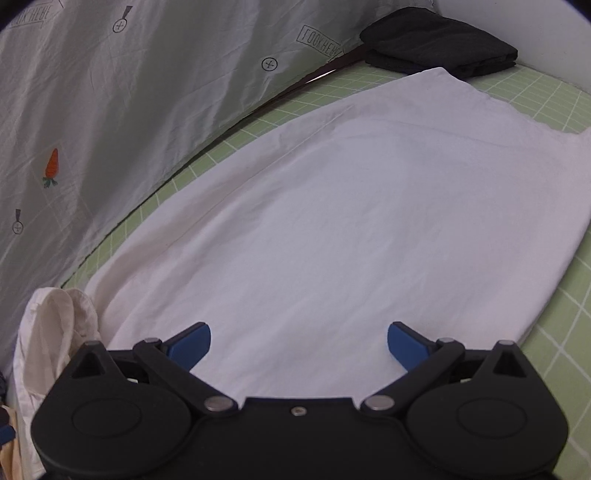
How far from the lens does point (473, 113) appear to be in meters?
0.259

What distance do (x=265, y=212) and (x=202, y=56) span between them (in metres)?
0.347

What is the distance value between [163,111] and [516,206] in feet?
1.675

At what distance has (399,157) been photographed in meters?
0.247

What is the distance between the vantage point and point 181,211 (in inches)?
10.90

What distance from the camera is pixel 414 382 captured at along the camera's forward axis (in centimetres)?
6.3

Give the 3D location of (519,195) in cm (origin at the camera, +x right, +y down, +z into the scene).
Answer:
(18.6, -5.1, 17.7)

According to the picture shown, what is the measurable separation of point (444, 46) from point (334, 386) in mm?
547

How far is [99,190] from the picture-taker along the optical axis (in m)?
0.393

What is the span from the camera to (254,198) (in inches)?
10.62

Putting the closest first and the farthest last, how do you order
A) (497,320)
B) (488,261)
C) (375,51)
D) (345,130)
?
(497,320), (488,261), (345,130), (375,51)

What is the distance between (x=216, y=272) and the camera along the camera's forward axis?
0.768 ft

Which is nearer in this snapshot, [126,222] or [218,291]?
[218,291]

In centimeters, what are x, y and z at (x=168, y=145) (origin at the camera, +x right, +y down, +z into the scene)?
(-23.6, -19.4, 42.2)

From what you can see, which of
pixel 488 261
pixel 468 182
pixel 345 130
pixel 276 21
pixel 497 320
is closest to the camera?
pixel 497 320

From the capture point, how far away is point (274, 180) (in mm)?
278

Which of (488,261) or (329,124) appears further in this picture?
(329,124)

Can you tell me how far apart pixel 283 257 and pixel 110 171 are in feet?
1.298

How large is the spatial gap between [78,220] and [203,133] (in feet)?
0.958

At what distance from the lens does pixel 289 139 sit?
0.307 metres

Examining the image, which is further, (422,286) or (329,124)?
(329,124)

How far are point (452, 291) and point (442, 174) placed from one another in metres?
0.116

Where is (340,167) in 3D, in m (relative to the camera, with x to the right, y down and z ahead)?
(0.038, -0.086, 0.261)
